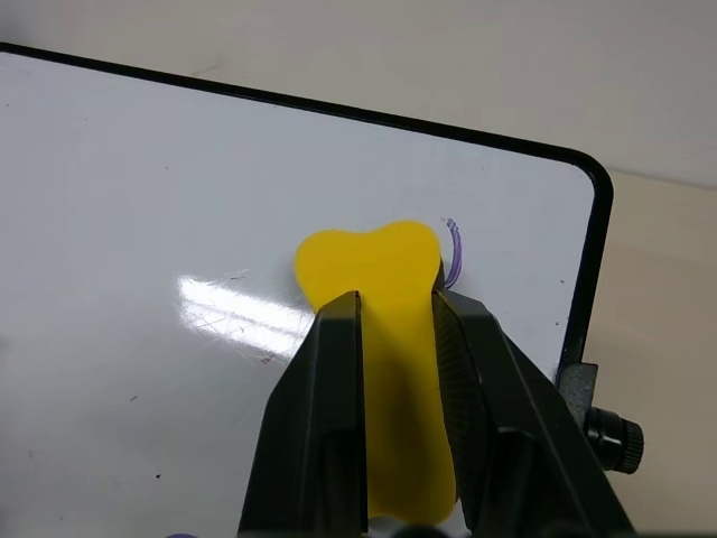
(1) Is the spot at (573, 178) at less than 30 cm from the camera? (yes/no)
Solution: yes
(2) Where along the depth axis is the spot at (475, 136), counting from the camera?
Solution: 13.8 cm
(3) Give the depth of the spot at (119, 224) relative to the camera.
Solution: 14.6 cm
